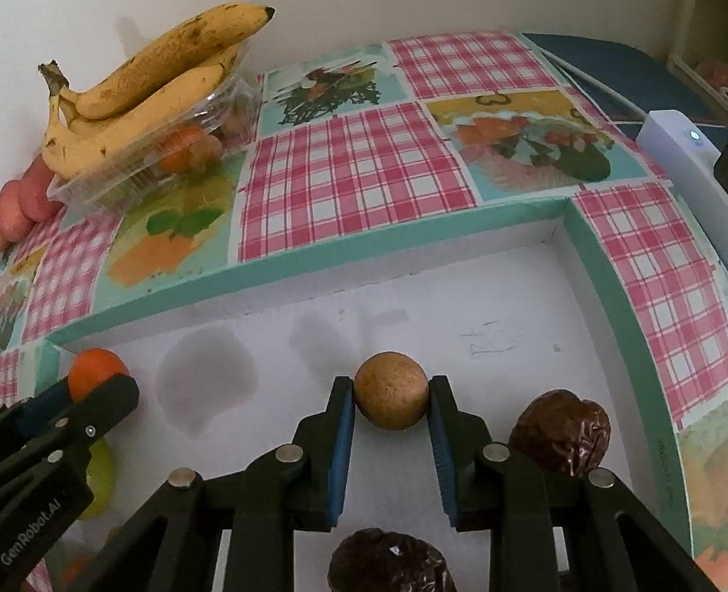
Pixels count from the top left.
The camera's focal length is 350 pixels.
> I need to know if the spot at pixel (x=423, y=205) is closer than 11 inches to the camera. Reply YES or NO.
YES
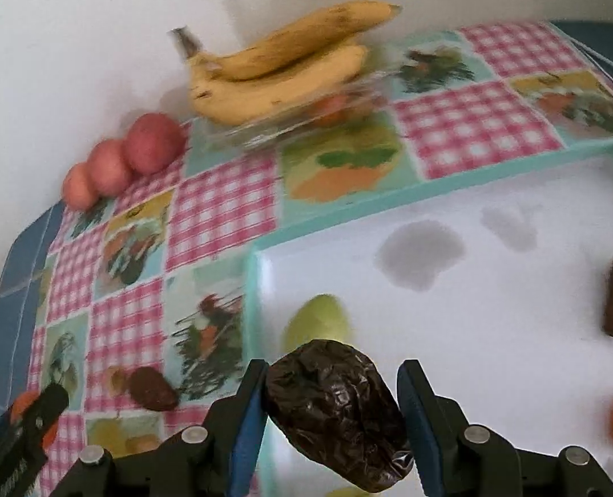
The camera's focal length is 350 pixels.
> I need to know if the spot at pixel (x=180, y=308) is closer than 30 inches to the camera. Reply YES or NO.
YES
